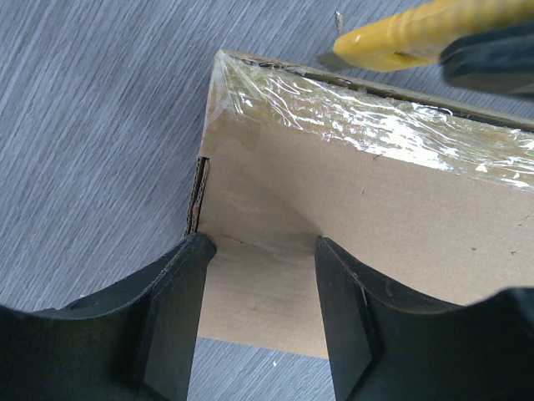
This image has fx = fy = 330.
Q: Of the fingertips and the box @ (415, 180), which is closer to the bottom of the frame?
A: The fingertips are nearer the bottom of the frame than the box @ (415, 180).
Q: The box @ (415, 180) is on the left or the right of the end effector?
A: It's right for the box @ (415, 180).
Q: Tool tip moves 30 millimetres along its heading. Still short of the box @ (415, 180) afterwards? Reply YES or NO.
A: NO.
